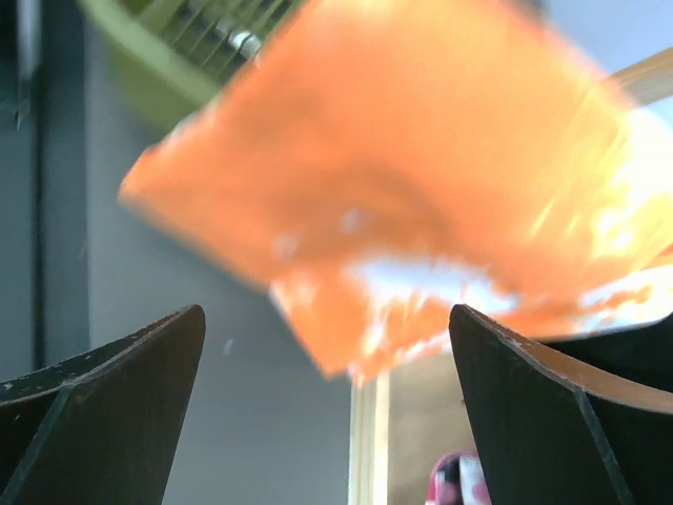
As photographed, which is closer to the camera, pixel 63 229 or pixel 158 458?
pixel 158 458

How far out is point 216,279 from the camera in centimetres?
40.9

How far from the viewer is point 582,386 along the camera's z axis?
0.076 metres

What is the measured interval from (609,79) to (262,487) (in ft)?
1.608

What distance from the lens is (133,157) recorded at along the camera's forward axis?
0.385 metres

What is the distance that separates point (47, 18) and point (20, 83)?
6.9 cm

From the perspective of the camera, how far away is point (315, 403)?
445 millimetres

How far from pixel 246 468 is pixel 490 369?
0.367 metres

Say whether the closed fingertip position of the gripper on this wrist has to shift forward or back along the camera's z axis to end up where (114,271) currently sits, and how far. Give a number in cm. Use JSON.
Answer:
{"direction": "forward", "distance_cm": 21.9}

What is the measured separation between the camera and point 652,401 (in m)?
0.065

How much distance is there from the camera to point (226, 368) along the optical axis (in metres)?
0.405

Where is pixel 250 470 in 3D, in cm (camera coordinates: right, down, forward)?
(-8.5, 21.3, 40.6)

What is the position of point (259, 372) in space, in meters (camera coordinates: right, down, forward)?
(-0.079, 0.119, 0.420)

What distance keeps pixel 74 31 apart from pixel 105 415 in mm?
422

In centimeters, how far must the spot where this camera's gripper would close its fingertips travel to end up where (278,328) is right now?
29.6

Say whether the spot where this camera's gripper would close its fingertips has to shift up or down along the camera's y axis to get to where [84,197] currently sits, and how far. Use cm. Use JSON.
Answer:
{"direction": "up", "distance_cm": 7.3}

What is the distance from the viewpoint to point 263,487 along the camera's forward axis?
0.410 metres

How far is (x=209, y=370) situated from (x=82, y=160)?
0.741ft

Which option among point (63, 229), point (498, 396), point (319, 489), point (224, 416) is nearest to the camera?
point (498, 396)

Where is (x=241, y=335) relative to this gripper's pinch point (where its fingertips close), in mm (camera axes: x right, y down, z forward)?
(-92, 59, 266)

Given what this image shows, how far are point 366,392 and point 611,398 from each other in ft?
1.320

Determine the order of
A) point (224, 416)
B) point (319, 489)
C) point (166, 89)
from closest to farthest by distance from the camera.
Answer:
point (166, 89) < point (224, 416) < point (319, 489)

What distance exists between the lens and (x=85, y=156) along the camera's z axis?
0.369m

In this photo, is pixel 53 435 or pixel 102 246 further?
pixel 102 246

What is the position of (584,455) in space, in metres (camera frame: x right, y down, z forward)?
(0.043, 0.034, 0.070)

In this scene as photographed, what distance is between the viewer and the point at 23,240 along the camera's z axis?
33.6 cm

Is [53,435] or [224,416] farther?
[224,416]
